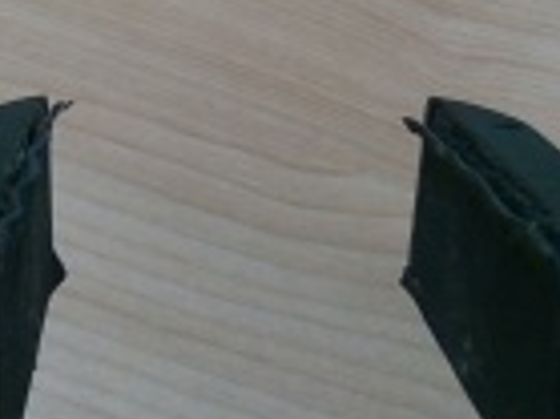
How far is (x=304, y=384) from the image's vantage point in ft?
0.569

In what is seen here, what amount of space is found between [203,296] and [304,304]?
2.0cm

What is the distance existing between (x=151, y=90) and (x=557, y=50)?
108 millimetres

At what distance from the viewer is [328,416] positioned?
17.1 cm

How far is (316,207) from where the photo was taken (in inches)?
7.75

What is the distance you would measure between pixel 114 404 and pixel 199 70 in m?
0.087

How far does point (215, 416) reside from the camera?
0.547ft

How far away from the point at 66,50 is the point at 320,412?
0.347 ft

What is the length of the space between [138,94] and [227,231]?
0.043 m

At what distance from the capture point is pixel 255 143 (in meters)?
0.204

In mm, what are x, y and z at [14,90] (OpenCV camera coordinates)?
(-64, -28, 202)

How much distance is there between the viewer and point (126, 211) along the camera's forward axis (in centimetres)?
18.9

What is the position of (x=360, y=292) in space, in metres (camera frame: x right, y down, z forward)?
(0.016, 0.016, 0.187)

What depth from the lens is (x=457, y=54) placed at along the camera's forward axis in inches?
9.09

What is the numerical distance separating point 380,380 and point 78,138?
0.083 meters

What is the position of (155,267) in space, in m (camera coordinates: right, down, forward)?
(-0.026, 0.012, 0.182)

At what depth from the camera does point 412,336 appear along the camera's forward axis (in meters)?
0.183

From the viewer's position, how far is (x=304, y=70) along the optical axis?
22.0 cm
